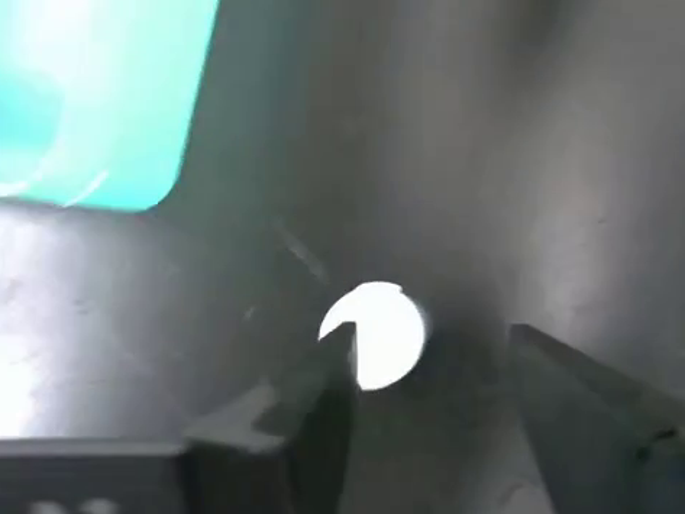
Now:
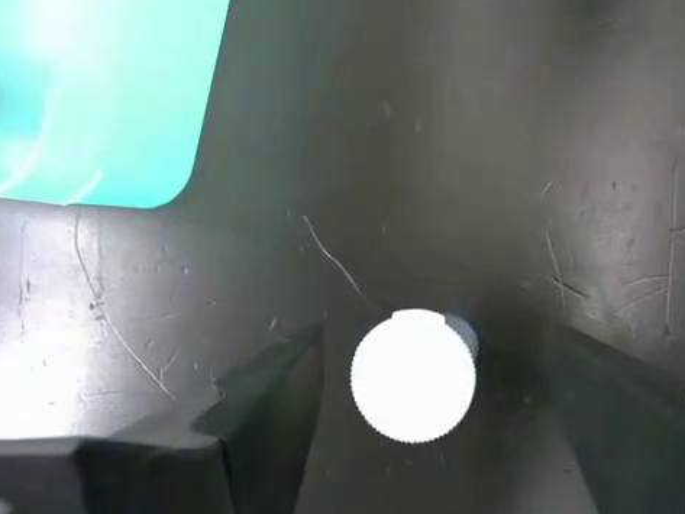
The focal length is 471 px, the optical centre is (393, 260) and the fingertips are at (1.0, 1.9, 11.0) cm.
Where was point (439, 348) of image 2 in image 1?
[395, 317]
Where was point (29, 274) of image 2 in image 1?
[13, 273]
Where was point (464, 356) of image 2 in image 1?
[415, 325]
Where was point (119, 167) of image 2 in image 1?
[115, 171]
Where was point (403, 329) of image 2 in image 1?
[367, 298]
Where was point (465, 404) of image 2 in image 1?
[411, 365]
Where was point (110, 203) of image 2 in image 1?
[104, 204]
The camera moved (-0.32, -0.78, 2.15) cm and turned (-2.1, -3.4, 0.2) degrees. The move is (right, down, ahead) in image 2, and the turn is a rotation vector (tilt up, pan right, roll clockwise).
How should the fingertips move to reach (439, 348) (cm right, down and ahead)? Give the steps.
Same point in image 1: (395, 317)
Lens distortion: small
With the camera's turn undone = (395, 317) rotated by (2.1, 3.4, -0.2) degrees = (423, 300)
Shift in y = 300 - 348 = -48 px
Pixels from centre = 300 - 260 = 40 px
Depth = (focal length · move down - pixels from centre · move ahead) / shift = (471 · (-0.78) - 40 · 2.15) / (-48) = (-367.38 - 86) / (-48) = -453.38 / (-48) = 9.4 cm
Right of the camera = (x - centre x) · depth / focal length = (439 - 393) · 9.4 / 471 = 0.9 cm
Down from the camera = (y - centre y) · depth / focal length = (348 - 260) · 9.4 / 471 = 1.8 cm
Offset = (right, down, depth) - fingertips = (0.9, 1.8, 9.4) - (1.0, 1.9, 11.0) = (-0.1, -0.1, -1.6) cm
If I closed now, would that point be between the fingertips? yes
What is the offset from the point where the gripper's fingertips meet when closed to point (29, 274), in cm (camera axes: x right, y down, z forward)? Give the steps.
Same point in image 1: (13, 273)
Lens distortion: small
With the camera's turn undone = (13, 273) rotated by (2.1, 3.4, -0.2) degrees = (57, 257)
Shift in x = 57 - 29 = 28 px
Pixels from centre = 57 - 393 = -336 px
Depth = (focal length · move right - pixels from centre · move ahead) / shift = (471 · (-0.32) - (-336) · 2.15) / 28 = (-150.72 - (-722.4)) / 28 = 571.68 / 28 = 20.4 cm
Right of the camera ≈ -16.0 cm
Down from the camera ≈ 0.6 cm
Offset = (right, down, depth) - fingertips = (-16.0, 0.6, 20.4) - (1.0, 1.9, 11.0) = (-17.0, -1.3, 9.4) cm
If I closed now, would that point be between the fingertips? no
